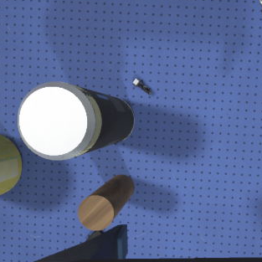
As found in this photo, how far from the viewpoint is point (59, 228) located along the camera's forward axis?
34.0cm

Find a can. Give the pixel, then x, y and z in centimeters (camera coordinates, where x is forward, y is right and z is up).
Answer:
(71,120), at (18.6, -3.7, 0.6)

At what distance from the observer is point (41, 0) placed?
331 millimetres

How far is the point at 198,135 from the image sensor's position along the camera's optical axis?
11.72 inches

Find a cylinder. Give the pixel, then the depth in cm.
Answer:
(105, 202), 23.5 cm

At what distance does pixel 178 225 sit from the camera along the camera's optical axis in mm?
308

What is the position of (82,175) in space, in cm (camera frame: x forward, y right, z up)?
(33.0, -5.4, -5.3)

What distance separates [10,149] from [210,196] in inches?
9.13

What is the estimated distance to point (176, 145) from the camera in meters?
0.304

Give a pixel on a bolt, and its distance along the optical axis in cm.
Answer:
(141, 85), 30.3 cm

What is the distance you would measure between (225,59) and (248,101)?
0.054 metres

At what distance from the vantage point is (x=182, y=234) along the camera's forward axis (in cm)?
30.7

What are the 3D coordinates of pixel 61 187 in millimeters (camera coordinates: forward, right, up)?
(337, -79, -68)

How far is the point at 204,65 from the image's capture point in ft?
0.960

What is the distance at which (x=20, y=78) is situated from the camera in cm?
34.1

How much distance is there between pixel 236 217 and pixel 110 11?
277 millimetres
